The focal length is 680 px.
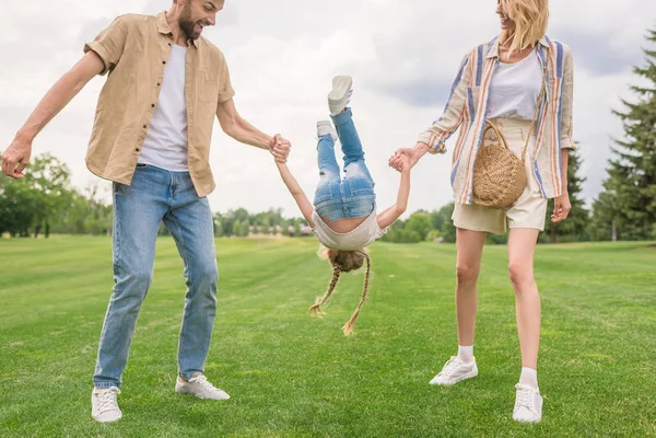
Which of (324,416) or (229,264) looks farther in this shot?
(229,264)

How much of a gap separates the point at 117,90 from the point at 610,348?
499cm

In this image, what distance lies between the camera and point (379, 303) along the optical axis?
11.3 m

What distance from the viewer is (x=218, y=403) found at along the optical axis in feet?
14.4

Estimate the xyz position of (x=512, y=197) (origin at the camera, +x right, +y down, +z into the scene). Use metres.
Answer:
(1.17, -0.14, 4.30)

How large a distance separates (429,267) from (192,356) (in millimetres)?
17898

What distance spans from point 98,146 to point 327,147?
151cm

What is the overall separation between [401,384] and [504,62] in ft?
7.77

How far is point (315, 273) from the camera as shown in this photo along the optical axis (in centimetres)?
2114

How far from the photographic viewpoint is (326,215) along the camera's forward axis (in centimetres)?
434

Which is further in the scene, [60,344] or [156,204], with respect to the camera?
[60,344]

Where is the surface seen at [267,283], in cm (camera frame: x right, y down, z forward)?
(-163, 171, 1814)

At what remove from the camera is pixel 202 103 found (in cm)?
433

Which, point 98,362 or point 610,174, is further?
point 610,174

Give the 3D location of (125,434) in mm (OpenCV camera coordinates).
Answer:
(-1117, 1183, 3725)

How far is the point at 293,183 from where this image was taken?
14.9 feet

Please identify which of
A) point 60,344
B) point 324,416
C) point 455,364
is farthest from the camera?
point 60,344

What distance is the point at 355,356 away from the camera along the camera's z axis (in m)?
6.16

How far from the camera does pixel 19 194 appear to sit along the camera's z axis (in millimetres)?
74188

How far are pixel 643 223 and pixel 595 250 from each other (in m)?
8.15

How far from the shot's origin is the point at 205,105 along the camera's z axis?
4.34 m

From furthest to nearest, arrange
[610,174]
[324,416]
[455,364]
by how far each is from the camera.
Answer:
1. [610,174]
2. [455,364]
3. [324,416]

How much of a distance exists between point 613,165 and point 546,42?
44536mm
